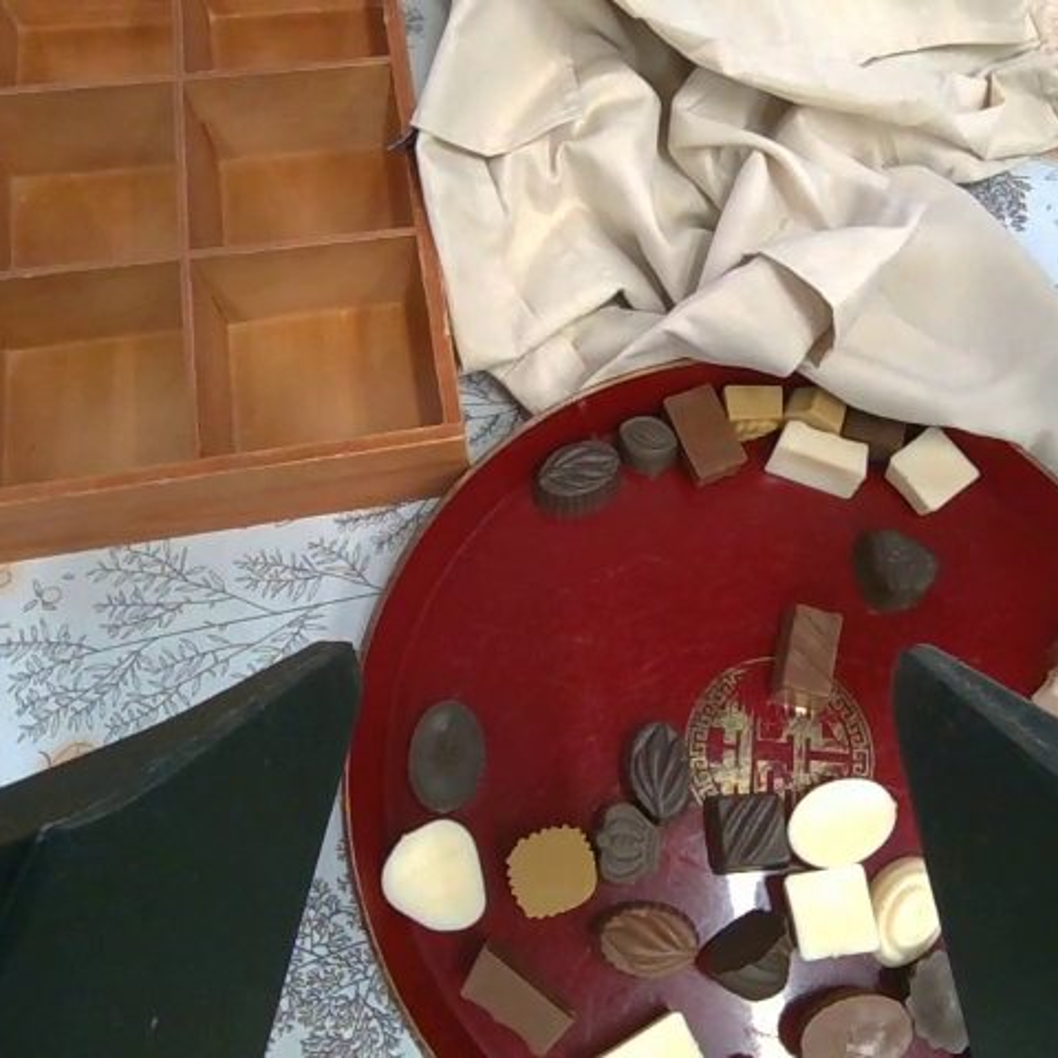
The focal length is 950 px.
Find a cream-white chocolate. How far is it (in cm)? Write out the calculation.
Pixel: (929, 468)
Opposite edges: (902, 494), (958, 447)
Size in pixels = √((958 − 902)² + (494 − 447)²) = 73 px
Real size ≈ 3.0 cm
Distance = focal length × real size / size in pixels = 950 × 3.0 / 73 = 39.0 cm
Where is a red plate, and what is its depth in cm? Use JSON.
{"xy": [591, 622], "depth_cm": 35.0}
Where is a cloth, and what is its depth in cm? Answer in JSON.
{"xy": [695, 155], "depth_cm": 39.3}
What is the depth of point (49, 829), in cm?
7.5
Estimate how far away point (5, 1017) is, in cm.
6.7
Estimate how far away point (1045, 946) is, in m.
0.095
